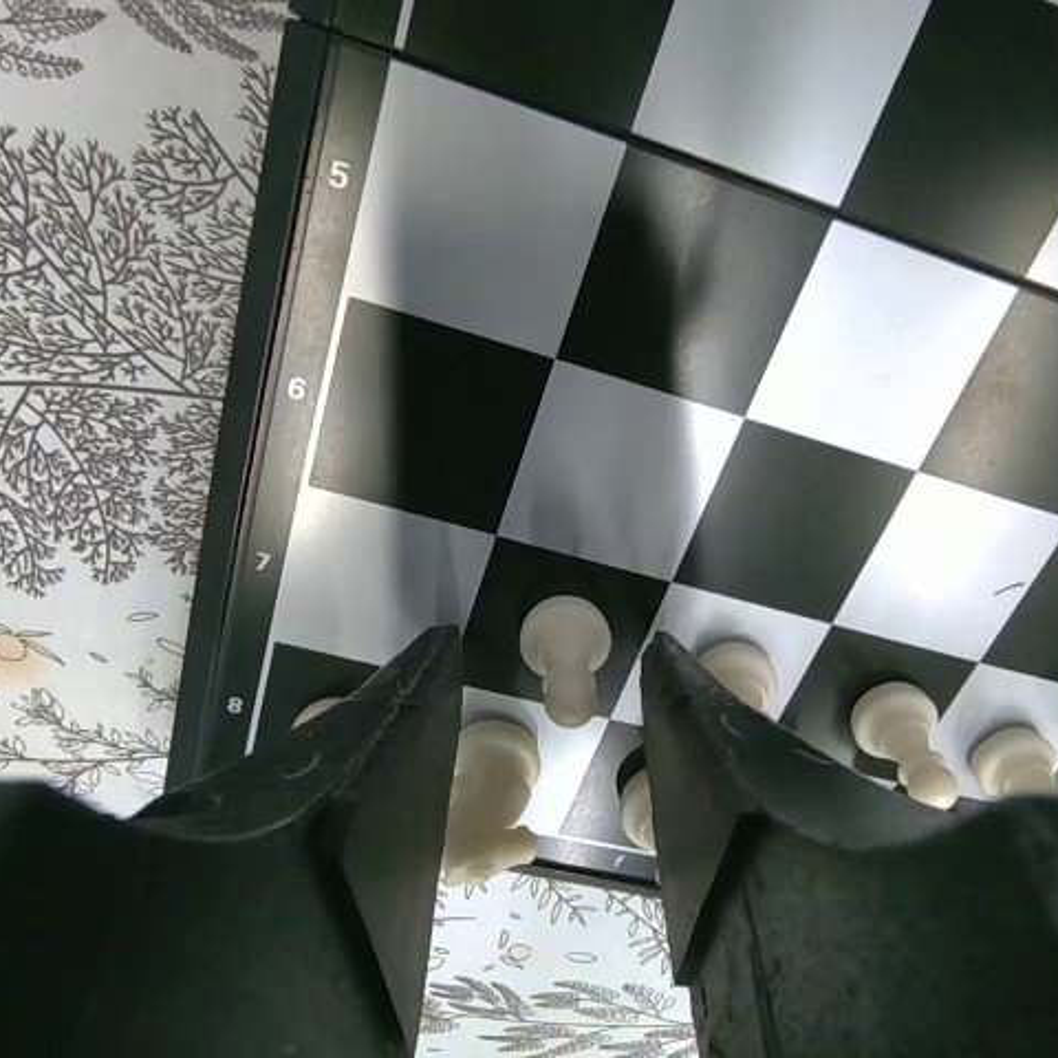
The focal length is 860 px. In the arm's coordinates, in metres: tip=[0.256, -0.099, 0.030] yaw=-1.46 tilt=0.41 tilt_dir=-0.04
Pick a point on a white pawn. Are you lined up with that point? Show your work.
White pawn: at (567, 640)
Going straight down, the gripper lands at: (547, 648)
Gap right in the image ~ 0.003 m
Gap up in the image ~ 0.004 m
Image right, in the arm's axes = (cos(yaw), sin(yaw)) = (cos(-1.46), sin(-1.46)) = (0.111, -0.994)
Image up, in the arm's axes = (-sin(yaw), cos(yaw)) = (0.994, 0.111)
Move = gap right * image right + gap up * image up = 0.003 * (0.111, -0.994) + 0.004 * (0.994, 0.111) = (0.004, -0.003) m
New position = tip + move = (0.256, -0.099) + (0.004, -0.003) = (0.260, -0.102) m
Length of the move = sqrt(0.004**2 + (-0.003)**2) = 0.005 m
Lined up (within 0.02 m)? 0.005 < 0.02, so yes
